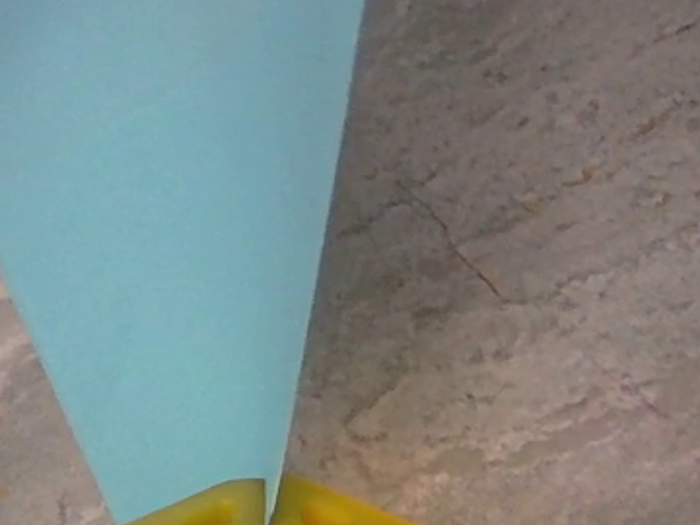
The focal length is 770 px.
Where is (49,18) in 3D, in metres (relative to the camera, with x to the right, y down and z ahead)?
(-0.042, -0.035, 0.103)

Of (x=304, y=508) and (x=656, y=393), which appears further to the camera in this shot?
(x=656, y=393)

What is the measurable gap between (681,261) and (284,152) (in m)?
0.054

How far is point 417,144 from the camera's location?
0.346 ft

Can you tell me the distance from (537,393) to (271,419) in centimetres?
3.5

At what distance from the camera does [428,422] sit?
0.345 ft

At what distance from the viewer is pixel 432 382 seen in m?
0.105

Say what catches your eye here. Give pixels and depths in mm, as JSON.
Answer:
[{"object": "sheet", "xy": [146, 119], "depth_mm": 103}]

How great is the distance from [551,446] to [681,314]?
0.080 ft

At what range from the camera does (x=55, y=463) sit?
0.103 metres

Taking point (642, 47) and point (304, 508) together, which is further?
point (642, 47)

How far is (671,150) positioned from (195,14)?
0.219 ft

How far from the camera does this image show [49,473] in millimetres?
103

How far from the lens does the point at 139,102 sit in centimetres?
10.3

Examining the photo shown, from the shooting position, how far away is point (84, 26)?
103 millimetres

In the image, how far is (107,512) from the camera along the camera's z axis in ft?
0.339

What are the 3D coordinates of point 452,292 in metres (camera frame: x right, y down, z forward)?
(0.013, 0.004, 0.105)
